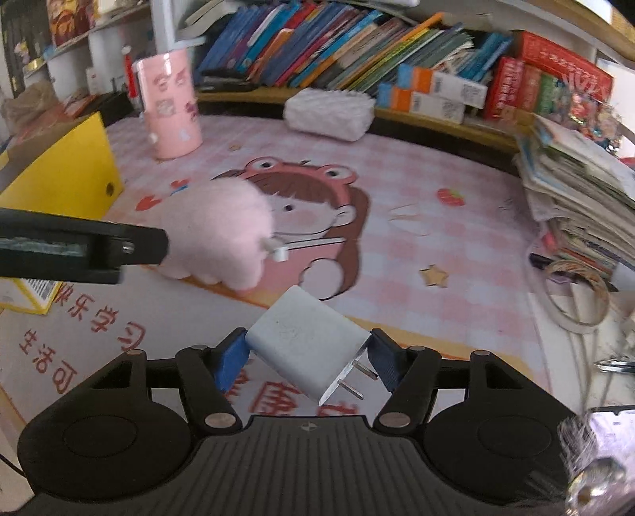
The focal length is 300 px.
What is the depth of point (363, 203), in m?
0.31
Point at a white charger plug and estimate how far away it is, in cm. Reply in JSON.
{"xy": [305, 341], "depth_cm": 12.9}
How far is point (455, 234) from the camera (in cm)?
27.3
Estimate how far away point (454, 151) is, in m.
0.42
